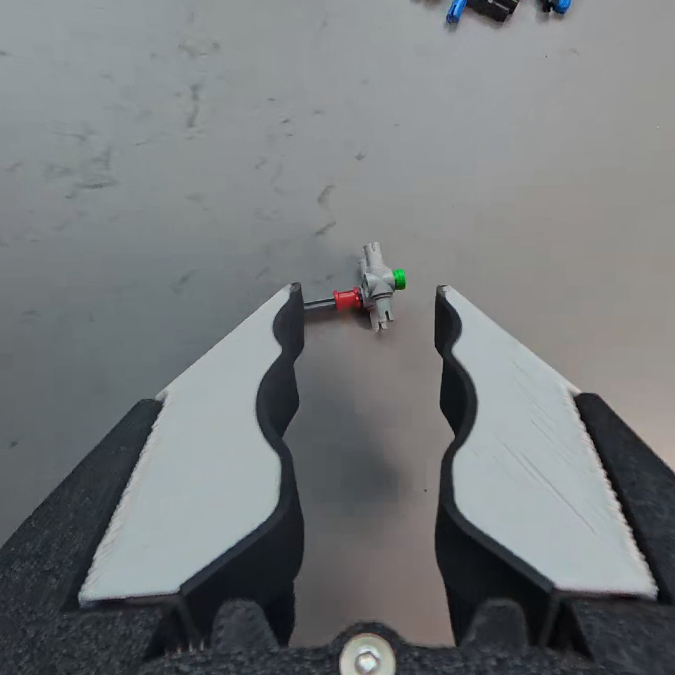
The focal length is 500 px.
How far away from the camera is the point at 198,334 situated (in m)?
0.165

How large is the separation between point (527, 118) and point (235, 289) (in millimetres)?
122

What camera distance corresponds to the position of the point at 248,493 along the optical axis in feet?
0.248

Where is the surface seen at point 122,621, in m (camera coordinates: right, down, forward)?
(-0.025, 0.033, 0.061)

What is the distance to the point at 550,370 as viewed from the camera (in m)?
0.097

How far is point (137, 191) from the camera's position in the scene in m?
0.170

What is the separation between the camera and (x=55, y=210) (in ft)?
0.552

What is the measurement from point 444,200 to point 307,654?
0.152 meters

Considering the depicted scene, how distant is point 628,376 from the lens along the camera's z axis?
0.551 ft

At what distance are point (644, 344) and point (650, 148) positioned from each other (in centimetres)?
7.5

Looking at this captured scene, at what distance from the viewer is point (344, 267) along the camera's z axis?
170 mm

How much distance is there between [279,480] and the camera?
0.253 ft

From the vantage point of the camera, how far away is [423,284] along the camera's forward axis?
0.557ft

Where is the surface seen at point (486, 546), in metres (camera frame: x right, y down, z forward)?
(0.020, 0.028, 0.066)

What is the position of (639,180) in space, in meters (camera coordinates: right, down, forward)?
(0.113, -0.058, 0.178)
